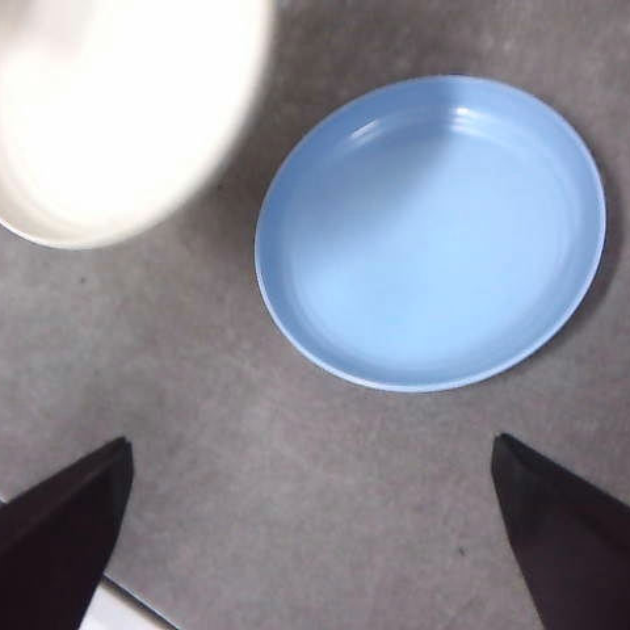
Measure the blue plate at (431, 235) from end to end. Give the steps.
Actual span ≈ 19.7 cm
Edge pixels: (257, 233), (604, 233)
Span in the image = 604 − 257 = 347 px
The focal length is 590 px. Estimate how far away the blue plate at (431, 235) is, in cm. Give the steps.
Distance from the camera = focal length × actual span / span in the image = 590 × 19.7 / 347 = 33.5 cm
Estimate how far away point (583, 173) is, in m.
0.324
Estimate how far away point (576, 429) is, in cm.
30.2
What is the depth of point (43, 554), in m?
0.089
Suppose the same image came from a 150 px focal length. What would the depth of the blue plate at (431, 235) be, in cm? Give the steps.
Distance from the camera = focal length × actual span / span in the image = 150 × 19.7 / 347 = 8.5 cm
